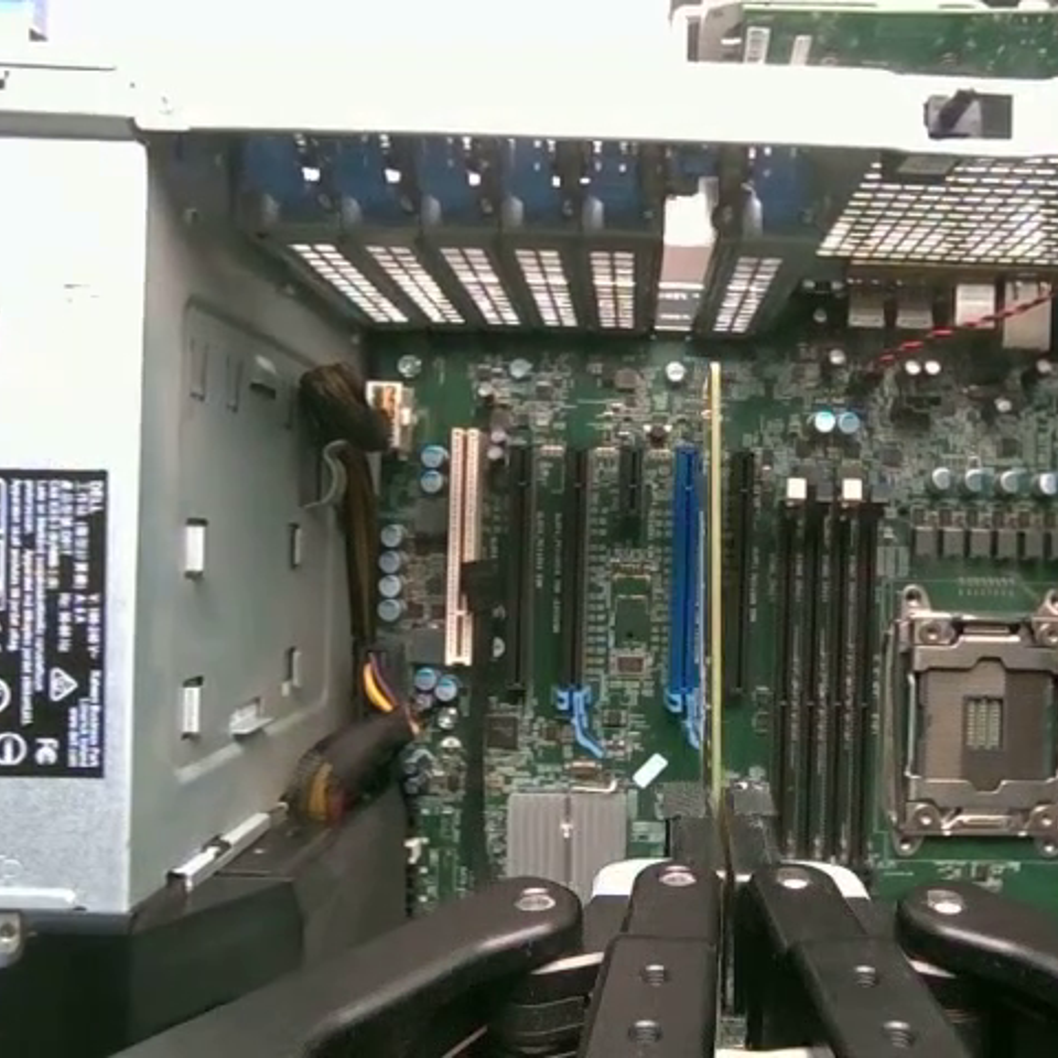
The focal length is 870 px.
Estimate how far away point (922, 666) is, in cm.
32.5
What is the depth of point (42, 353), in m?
0.181
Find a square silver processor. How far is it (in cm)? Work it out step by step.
Location: (984, 688)
Opposite edges: (984, 618), (984, 836)
Apparent size = 836 - 618 = 218 px
True size ≈ 8.3 cm
Depth = focal length * true size / apparent size = 870 * 8.3 / 218 = 33.1 cm
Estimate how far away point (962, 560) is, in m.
0.332
